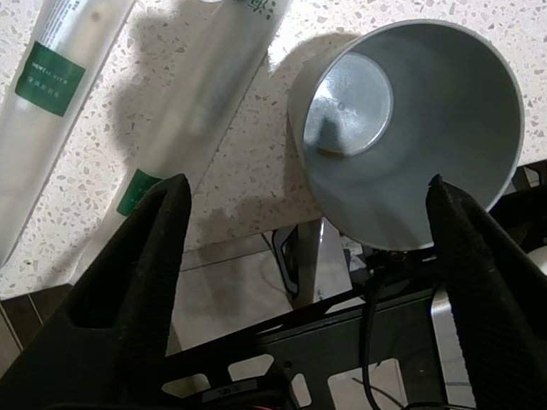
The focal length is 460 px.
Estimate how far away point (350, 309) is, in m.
0.333
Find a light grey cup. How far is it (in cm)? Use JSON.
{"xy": [406, 100], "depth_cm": 24.0}
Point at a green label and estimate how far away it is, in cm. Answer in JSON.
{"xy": [51, 73], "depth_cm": 22.9}
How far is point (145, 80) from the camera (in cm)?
24.7
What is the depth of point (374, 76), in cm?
25.5
